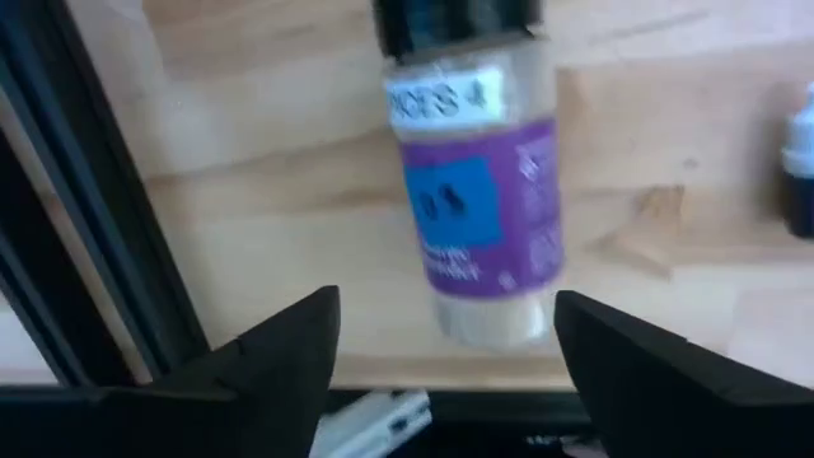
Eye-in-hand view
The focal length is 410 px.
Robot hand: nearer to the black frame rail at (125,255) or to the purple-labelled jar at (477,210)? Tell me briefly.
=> Nearer: the purple-labelled jar
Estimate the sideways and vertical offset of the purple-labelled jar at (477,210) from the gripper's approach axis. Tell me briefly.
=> The gripper should go 0.8 cm right and 2.4 cm up.
